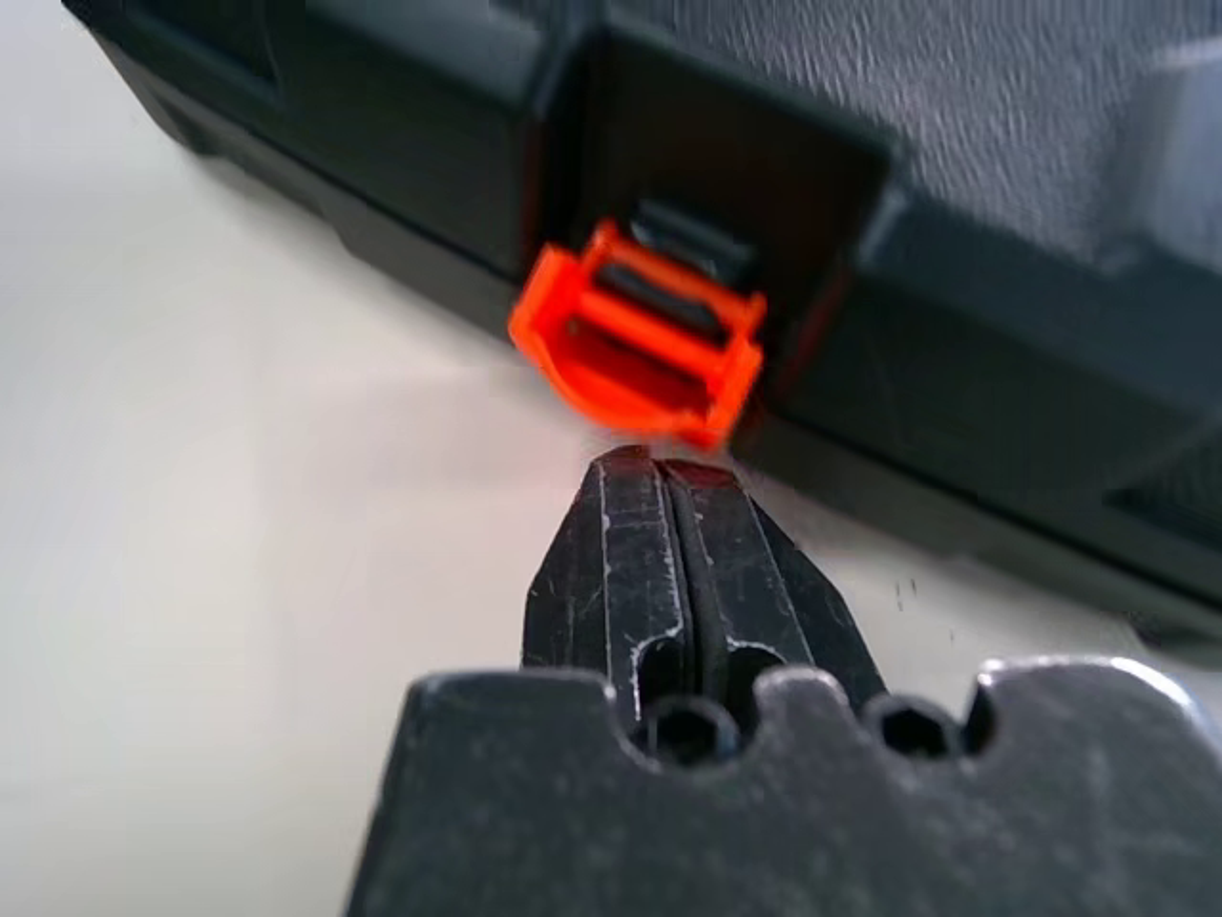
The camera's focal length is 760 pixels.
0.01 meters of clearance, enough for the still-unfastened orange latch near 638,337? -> no
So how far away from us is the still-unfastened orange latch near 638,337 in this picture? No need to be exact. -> Looks like 0.09 meters.
